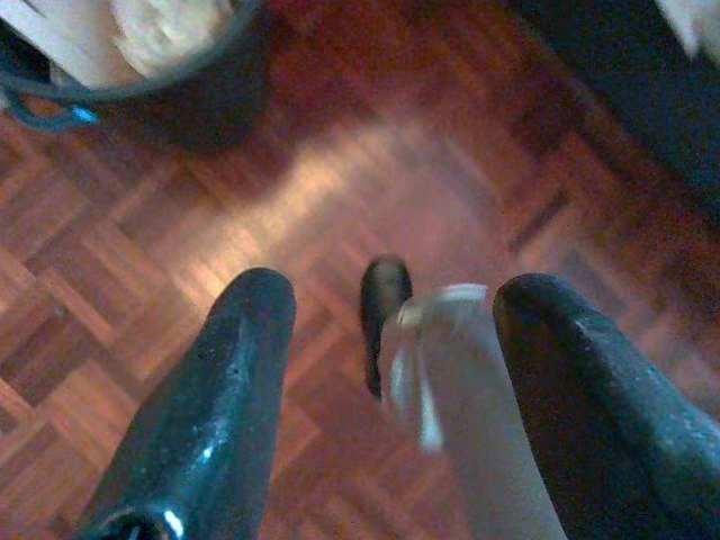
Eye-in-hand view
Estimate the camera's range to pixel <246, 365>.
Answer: 7 centimetres
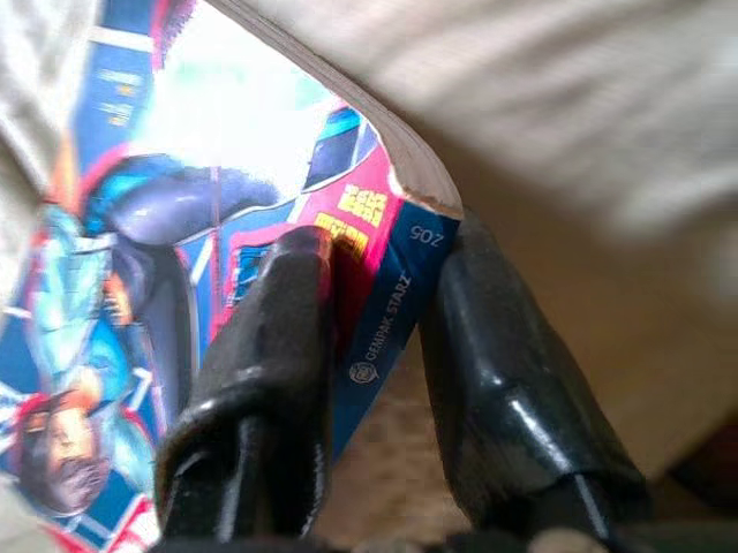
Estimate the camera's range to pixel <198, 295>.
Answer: 14 centimetres
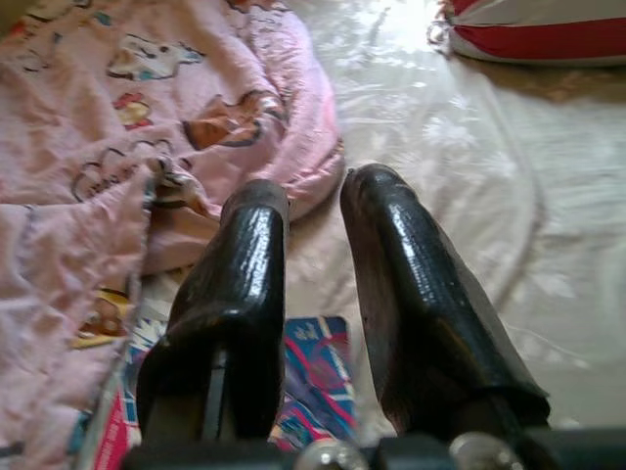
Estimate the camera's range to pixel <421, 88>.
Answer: 70 centimetres
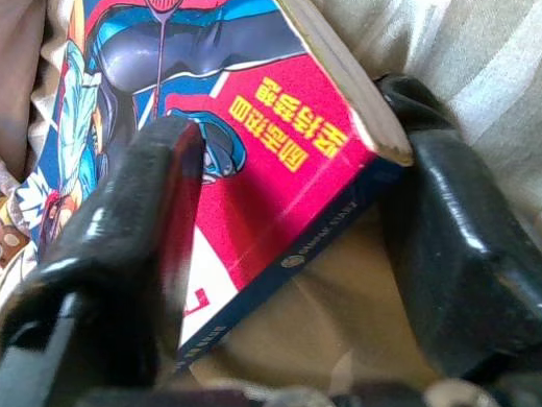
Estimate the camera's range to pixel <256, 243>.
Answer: 9 centimetres
